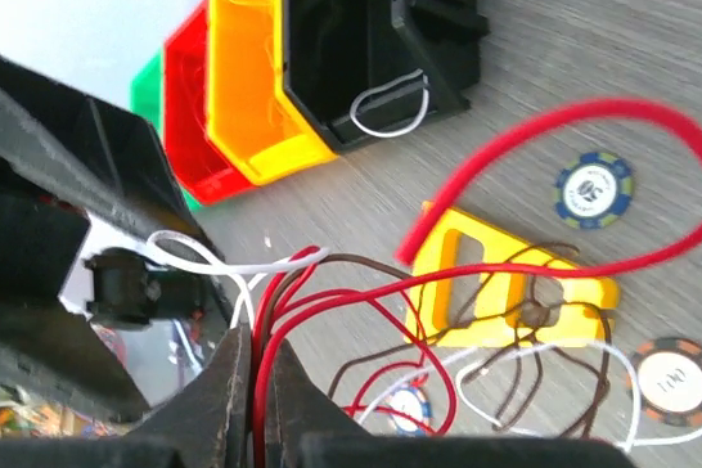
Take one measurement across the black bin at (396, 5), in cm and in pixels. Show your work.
True size ≈ 13.2 cm
Edge pixels: (286, 59), (478, 59)
Apparent size = 478 − 286 = 192 px
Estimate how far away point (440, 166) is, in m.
0.376
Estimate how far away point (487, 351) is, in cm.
34.1
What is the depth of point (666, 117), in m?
0.252
